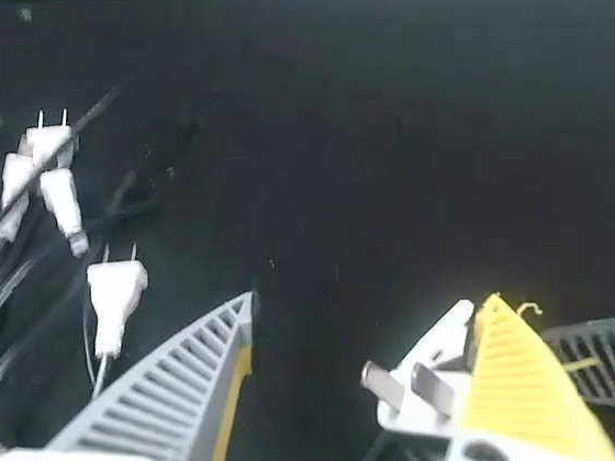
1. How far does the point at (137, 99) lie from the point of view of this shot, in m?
0.322 meters
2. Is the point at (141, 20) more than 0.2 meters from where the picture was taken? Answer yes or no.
yes
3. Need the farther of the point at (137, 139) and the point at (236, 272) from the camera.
the point at (137, 139)
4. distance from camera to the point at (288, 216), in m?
0.273 meters
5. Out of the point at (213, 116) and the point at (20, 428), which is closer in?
the point at (20, 428)
